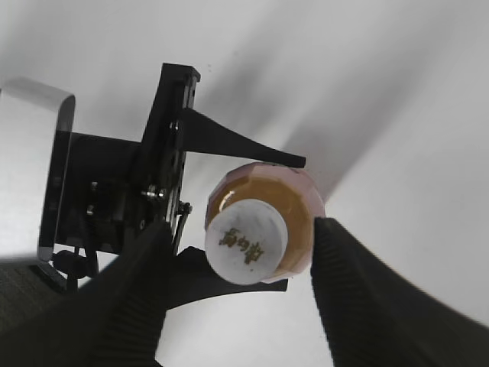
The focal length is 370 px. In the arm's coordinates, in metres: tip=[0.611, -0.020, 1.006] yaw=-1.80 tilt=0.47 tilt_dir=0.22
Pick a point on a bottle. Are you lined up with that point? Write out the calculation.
Bottle: pixel (263, 206)
Where the gripper would land: (251, 238)
Error right in the image ≈ 0.004 m
Error up in the image ≈ 0.011 m
Image right, in the arm's axes = (cos(yaw), sin(yaw)) = (cos(-1.80), sin(-1.80)) = (-0.227, -0.974)
Image up, in the arm's axes = (-sin(yaw), cos(yaw)) = (0.974, -0.227)
Move = error right * image right + error up * image up = 0.004 * (-0.227, -0.974) + 0.011 * (0.974, -0.227) = (0.010, -0.006) m
New position = tip + move = (0.611, -0.020) + (0.010, -0.006) = (0.621, -0.026) m
Distance to move = sqrt(0.010^2 + (-0.006)^2) = 0.012 m
Lined up (within 0.02 m)? 0.012 < 0.02, so yes
